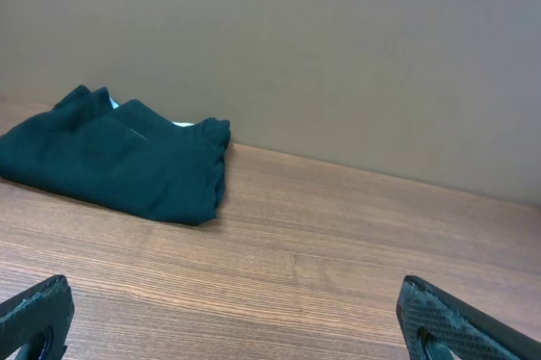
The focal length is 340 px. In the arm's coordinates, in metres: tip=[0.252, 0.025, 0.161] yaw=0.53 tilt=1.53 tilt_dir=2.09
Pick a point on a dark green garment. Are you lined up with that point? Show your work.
Dark green garment: at (110, 157)
Spot straight below the gripper: below the picture
Gap right in the picture ≈ -0.134 m
Gap up in the picture ≈ 0.321 m
Picture right, in the arm's axes = (cos(yaw), sin(yaw)) = (cos(0.53), sin(0.53)) = (0.863, 0.506)
Picture up, in the arm's axes = (-sin(yaw), cos(yaw)) = (-0.506, 0.863)
Move = gap right × picture right + gap up × picture up = -0.134 × (0.863, 0.506) + 0.321 × (-0.506, 0.863) = (-0.278, 0.209) m
Target = tip + move = (0.252, 0.025) + (-0.278, 0.209) = (-0.026, 0.234) m
Length of the move = √((-0.278)² + 0.209²) = 0.348 m
Lined up (within 0.02 m)? 0.348 ≥ 0.02, so no
